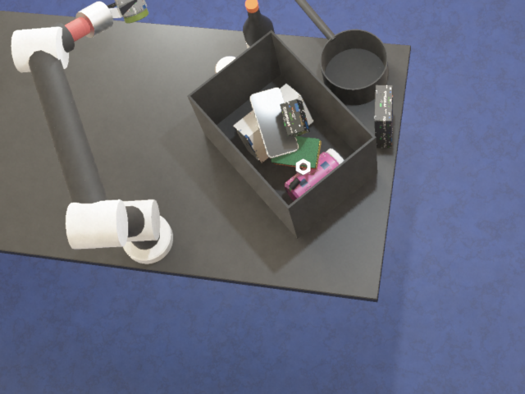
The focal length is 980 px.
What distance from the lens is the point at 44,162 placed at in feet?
8.43

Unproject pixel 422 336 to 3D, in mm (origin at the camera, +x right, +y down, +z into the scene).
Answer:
(525, 455, 3216)

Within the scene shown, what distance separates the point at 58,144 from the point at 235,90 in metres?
0.55

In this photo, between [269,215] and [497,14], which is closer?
[269,215]

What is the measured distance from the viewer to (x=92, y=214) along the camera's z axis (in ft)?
6.45

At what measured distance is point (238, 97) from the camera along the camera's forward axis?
250.3cm

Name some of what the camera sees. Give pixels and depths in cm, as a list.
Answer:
- jar (134,11): 237.6 cm
- phone (272,123): 234.4 cm

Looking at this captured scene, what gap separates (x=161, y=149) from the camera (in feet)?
8.33

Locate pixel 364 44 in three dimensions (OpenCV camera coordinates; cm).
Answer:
(26.4, -39.3, 253.6)

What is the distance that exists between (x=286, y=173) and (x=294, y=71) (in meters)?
0.25

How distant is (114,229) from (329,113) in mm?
708

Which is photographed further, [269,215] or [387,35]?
[387,35]

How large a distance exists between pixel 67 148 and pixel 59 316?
4.785 ft

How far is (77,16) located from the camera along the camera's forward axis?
2324 mm

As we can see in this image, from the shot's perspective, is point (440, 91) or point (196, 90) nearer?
point (196, 90)

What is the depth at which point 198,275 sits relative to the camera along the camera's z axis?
2.41m

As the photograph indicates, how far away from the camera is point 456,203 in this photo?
11.019 ft

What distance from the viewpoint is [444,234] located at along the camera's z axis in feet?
10.91
